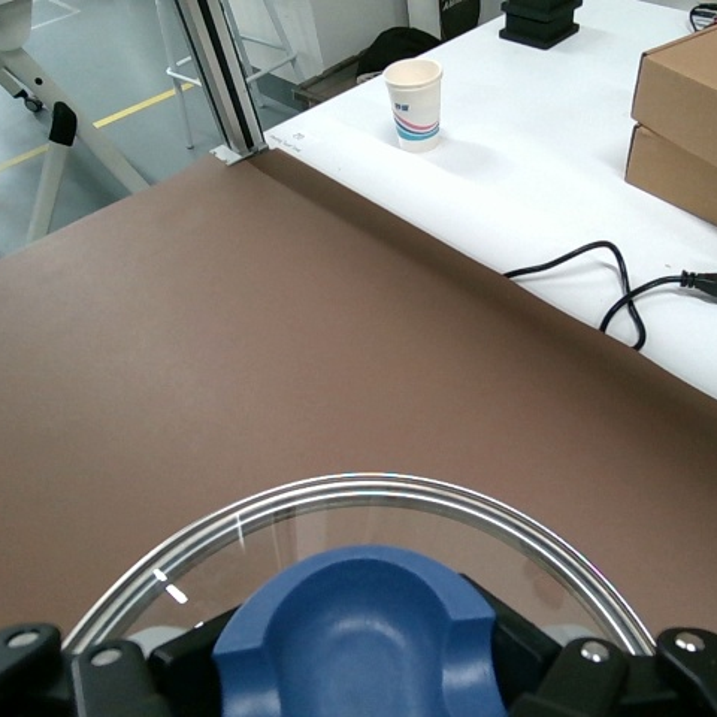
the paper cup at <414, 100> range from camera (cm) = 68.2
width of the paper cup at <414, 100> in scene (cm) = 5.9
